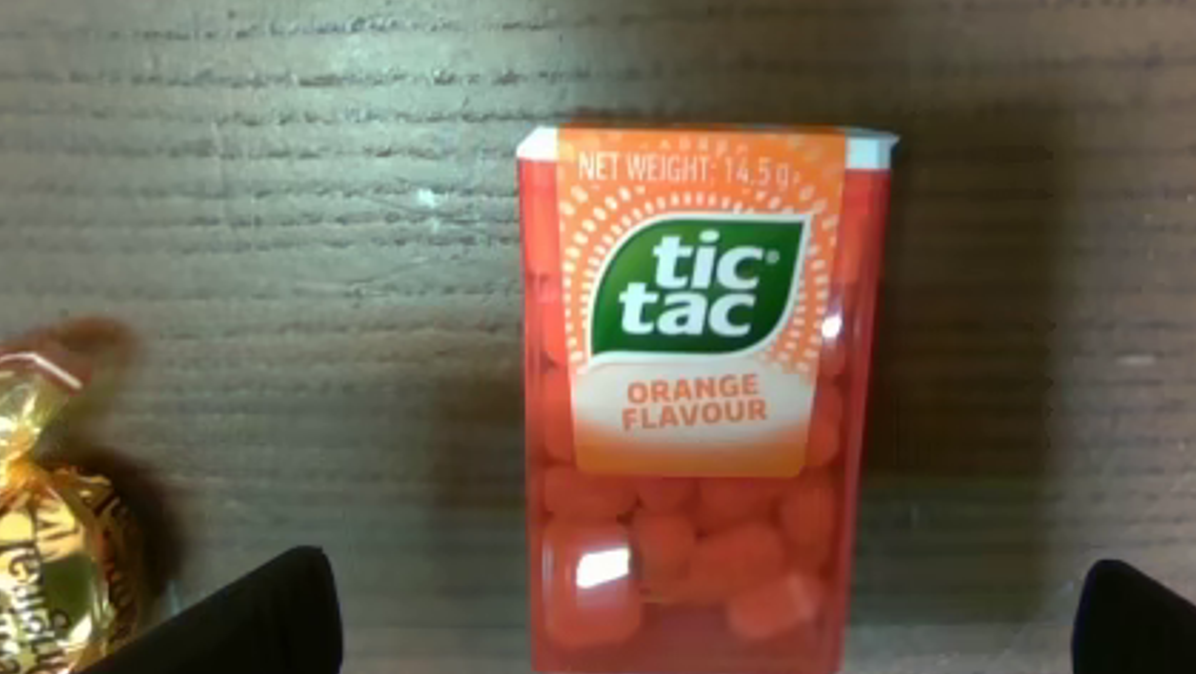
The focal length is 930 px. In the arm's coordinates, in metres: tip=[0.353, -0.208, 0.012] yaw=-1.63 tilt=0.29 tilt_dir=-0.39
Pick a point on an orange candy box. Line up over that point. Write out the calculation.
Orange candy box: pixel (706, 444)
Going straight down, the gripper lands at: (689, 586)
Gap right in the image ≈ 0.001 m
Gap up in the image ≈ 0.017 m
Image right, in the arm's axes = (cos(yaw), sin(yaw)) = (cos(-1.63), sin(-1.63)) = (-0.059, -0.998)
Image up, in the arm's axes = (-sin(yaw), cos(yaw)) = (0.998, -0.059)
Move = gap right * image right + gap up * image up = 0.001 * (-0.059, -0.998) + 0.017 * (0.998, -0.059) = (0.017, -0.002) m
Target = tip + move = (0.353, -0.208) + (0.017, -0.002) = (0.370, -0.210) m
Distance to move = sqrt(0.017^2 + (-0.002)^2) = 0.017 m
Lined up already (within 0.02 m)? 0.017 < 0.02, so yes
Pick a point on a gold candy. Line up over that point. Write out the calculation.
Gold candy: pixel (41, 544)
Going straight down, the gripper lands at: (689, 586)
Gap right in the image ≈ -0.072 m
Gap up in the image ≈ 0.003 m
Image right, in the arm's axes = (cos(yaw), sin(yaw)) = (cos(-1.63), sin(-1.63)) = (-0.059, -0.998)
Image up, in the arm's axes = (-sin(yaw), cos(yaw)) = (0.998, -0.059)
Move = gap right * image right + gap up * image up = -0.072 * (-0.059, -0.998) + 0.003 * (0.998, -0.059) = (0.007, 0.072) m
Target = tip + move = (0.353, -0.208) + (0.007, 0.072) = (0.360, -0.136) m
Distance to move = sqrt(0.007^2 + 0.072^2) = 0.072 m
Lined up already (within 0.02 m)? 0.072 >= 0.02, so no
